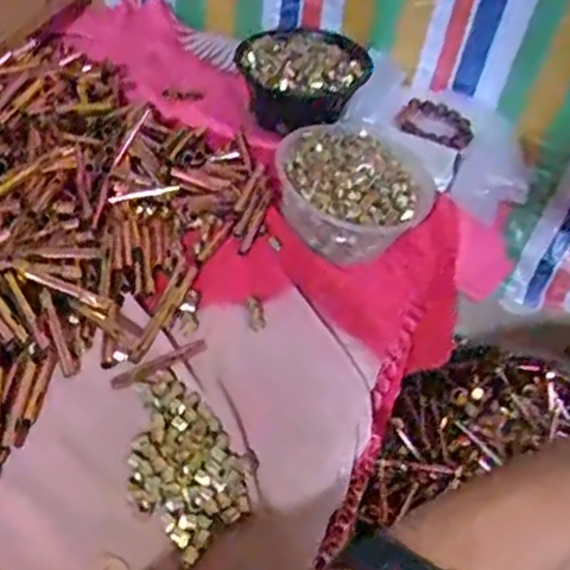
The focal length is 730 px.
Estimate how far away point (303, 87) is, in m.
0.873
